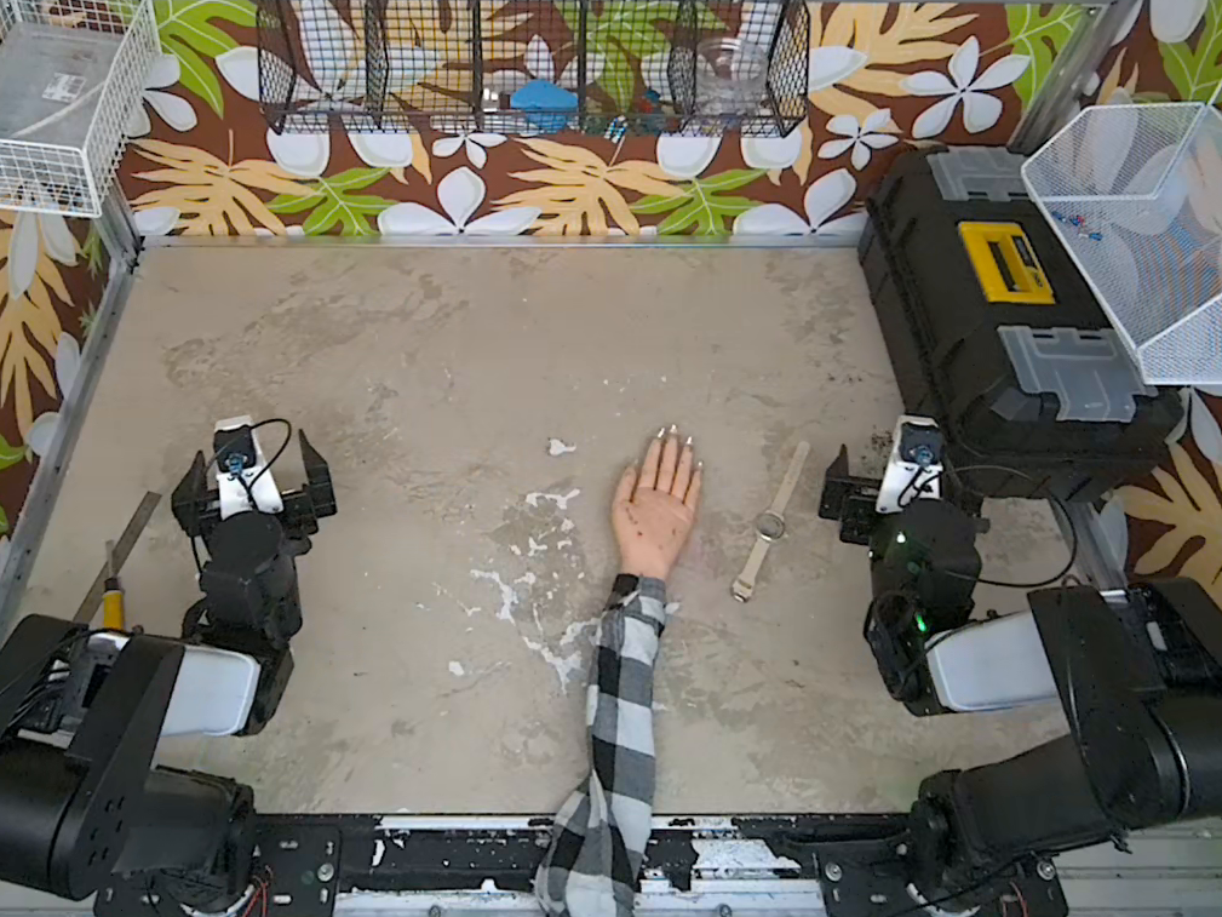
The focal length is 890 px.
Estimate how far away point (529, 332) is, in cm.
114.3
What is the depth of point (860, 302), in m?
1.173
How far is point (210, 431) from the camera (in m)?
1.039
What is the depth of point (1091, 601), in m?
0.512
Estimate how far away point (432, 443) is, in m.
1.041
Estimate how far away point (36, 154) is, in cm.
77.6
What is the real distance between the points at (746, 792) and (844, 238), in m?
0.763
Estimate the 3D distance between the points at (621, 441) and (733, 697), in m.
0.297
